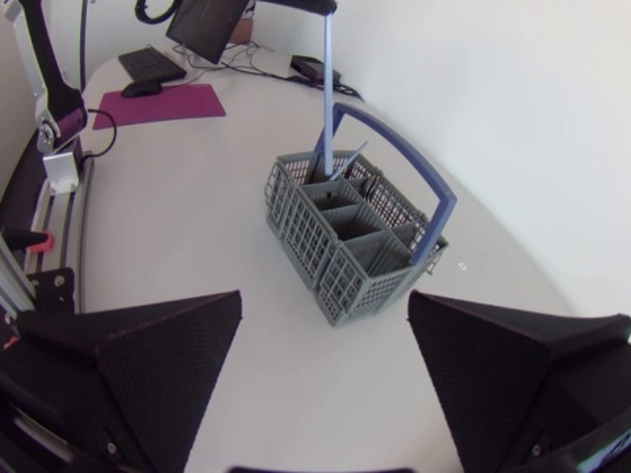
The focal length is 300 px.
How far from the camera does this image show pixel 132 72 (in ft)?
2.490

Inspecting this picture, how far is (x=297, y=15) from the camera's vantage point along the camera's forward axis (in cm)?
132.4

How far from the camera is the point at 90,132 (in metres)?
0.514

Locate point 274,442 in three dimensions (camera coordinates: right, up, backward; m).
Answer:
(-0.045, -0.214, -0.256)

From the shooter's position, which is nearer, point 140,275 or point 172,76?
point 140,275

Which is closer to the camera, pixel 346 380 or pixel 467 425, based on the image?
pixel 467 425

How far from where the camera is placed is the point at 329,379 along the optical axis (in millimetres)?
323

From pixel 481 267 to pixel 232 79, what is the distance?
0.942m

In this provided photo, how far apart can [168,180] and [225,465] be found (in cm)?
44.7

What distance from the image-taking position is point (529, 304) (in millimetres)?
501

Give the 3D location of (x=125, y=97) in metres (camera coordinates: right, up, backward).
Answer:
(-0.541, 0.380, -0.651)

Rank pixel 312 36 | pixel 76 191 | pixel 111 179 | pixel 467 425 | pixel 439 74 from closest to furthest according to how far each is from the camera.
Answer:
pixel 467 425 → pixel 76 191 → pixel 111 179 → pixel 439 74 → pixel 312 36

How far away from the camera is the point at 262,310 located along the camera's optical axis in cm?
36.6

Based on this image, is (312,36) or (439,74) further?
(312,36)

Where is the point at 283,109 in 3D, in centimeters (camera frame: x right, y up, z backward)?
(-9.5, 36.2, -79.9)

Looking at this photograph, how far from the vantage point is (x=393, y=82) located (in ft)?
2.988

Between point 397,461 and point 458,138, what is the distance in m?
0.800

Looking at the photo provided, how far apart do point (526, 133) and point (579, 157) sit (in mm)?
155

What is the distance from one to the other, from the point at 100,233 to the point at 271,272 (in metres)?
0.271

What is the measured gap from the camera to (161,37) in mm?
1684

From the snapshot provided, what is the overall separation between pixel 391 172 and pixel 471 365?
67.7 centimetres

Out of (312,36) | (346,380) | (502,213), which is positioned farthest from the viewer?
(312,36)

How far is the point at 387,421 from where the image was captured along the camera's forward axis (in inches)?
11.71
